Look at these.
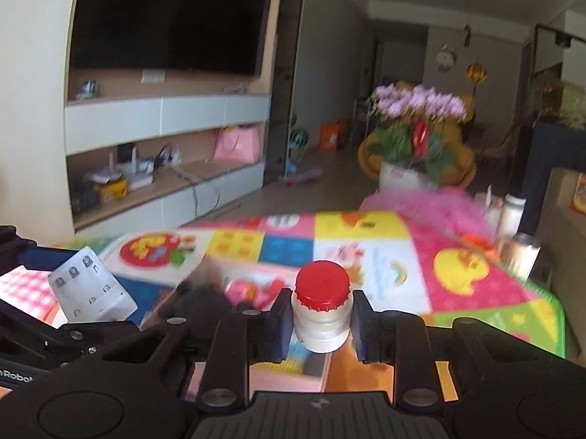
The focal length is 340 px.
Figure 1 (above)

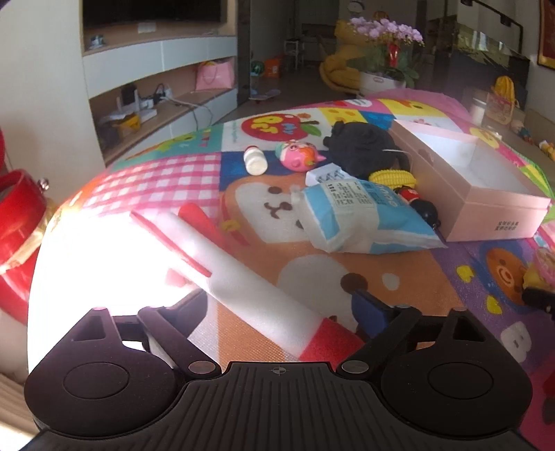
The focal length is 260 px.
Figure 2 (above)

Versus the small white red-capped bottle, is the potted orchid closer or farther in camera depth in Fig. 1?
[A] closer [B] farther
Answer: B
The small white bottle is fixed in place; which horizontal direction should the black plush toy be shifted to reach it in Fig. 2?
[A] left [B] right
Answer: A
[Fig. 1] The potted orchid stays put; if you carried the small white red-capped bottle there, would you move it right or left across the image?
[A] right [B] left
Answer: A
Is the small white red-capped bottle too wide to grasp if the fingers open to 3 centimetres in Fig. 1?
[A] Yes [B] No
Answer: B
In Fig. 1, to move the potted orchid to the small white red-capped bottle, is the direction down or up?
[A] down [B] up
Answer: A
